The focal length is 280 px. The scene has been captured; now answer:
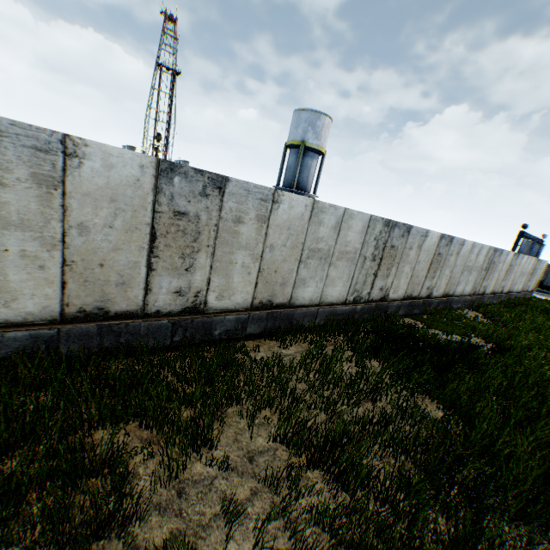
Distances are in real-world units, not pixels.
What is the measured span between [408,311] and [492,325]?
4276mm

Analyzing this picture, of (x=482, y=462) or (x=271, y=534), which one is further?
(x=482, y=462)

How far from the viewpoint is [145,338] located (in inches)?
215

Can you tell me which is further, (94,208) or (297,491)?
(94,208)

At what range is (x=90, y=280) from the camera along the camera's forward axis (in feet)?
15.1

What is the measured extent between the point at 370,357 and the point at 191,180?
238 inches

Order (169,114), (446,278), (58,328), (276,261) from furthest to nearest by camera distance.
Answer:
(169,114) > (446,278) > (276,261) > (58,328)

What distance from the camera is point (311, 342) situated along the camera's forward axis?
7477mm

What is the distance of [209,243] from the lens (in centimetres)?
561

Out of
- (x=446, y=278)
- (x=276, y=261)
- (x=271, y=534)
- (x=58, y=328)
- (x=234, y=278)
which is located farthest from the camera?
(x=446, y=278)

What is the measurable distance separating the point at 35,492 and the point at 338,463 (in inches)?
141

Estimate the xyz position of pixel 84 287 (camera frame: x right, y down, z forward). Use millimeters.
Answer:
(-3180, 208, 4594)

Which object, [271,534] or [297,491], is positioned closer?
[271,534]

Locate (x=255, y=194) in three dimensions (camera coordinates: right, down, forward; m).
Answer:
(-0.41, -1.71, 5.84)

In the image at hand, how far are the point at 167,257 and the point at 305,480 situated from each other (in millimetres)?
4257

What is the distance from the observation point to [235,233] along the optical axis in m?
5.86

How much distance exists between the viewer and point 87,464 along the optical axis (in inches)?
133

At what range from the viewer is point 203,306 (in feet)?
19.7

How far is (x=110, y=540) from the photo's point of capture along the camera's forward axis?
273cm

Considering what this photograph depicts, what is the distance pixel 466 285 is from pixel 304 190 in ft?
60.5

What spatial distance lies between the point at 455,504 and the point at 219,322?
5.00 metres

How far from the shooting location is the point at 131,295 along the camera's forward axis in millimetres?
5074

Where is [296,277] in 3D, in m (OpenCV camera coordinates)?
(0.59, 0.06, 7.35)
